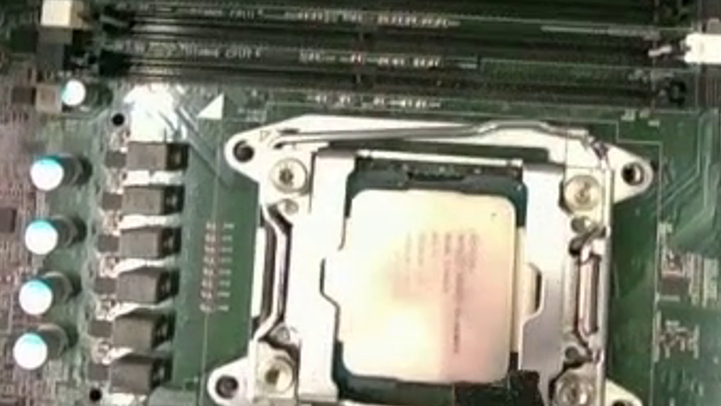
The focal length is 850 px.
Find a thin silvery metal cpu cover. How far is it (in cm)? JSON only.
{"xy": [436, 154], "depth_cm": 20.2}
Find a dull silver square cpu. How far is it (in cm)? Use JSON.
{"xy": [423, 283], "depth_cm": 19.5}
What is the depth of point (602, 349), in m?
0.196
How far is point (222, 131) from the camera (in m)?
0.206
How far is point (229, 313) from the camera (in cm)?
20.2
